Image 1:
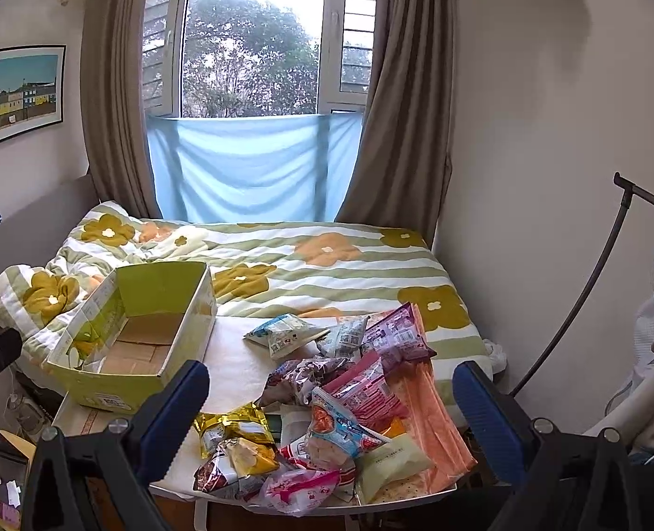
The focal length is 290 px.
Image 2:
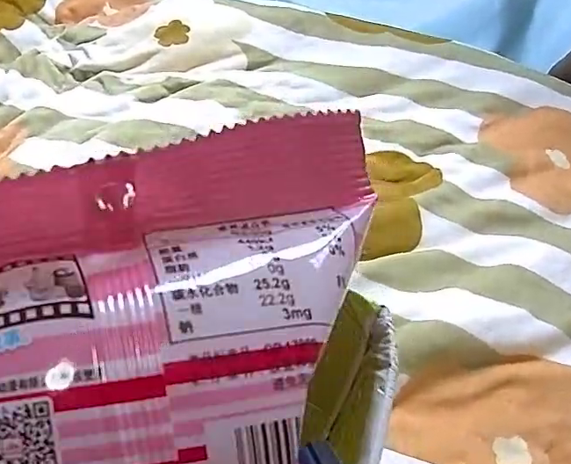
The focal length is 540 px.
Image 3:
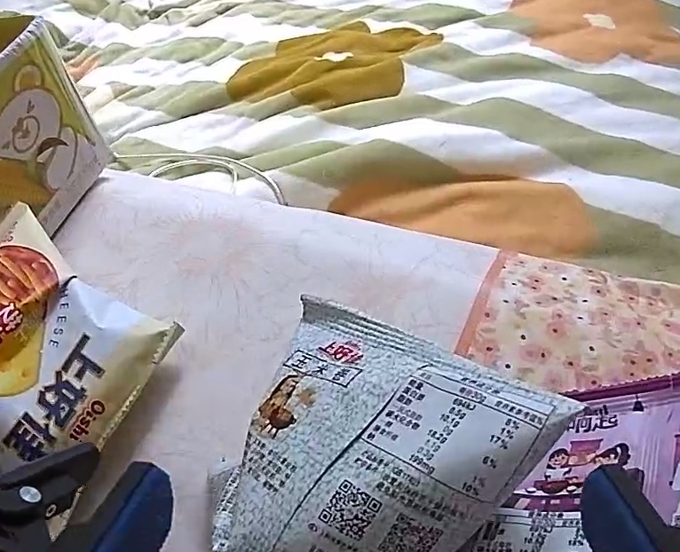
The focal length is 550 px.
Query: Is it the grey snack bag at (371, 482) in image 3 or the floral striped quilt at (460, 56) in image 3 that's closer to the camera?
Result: The grey snack bag
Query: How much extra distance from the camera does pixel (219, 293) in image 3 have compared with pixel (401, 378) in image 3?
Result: About 0.115 m
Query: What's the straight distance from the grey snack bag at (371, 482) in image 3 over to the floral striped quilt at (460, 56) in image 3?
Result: About 0.680 m
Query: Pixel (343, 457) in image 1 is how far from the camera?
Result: About 0.275 m
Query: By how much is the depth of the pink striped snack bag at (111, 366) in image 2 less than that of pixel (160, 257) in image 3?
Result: 0.221 m
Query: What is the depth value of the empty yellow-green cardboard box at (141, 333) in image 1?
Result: About 0.530 m
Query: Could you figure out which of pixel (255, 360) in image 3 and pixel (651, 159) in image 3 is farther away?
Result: Pixel (651, 159) in image 3
